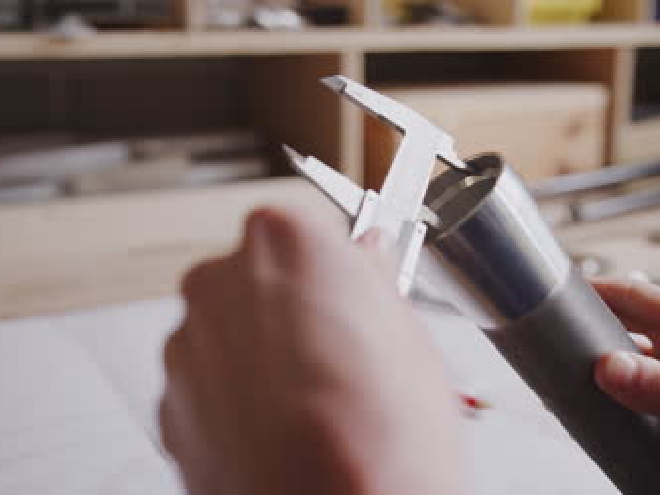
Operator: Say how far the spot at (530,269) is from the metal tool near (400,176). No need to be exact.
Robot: approximately 7cm
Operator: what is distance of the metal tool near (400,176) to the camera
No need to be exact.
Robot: approximately 58cm
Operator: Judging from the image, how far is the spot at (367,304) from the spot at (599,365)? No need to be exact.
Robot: approximately 15cm
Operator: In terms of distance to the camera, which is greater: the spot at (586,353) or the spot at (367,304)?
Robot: the spot at (586,353)
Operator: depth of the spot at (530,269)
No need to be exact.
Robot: approximately 58cm
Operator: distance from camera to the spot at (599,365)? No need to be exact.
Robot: approximately 60cm
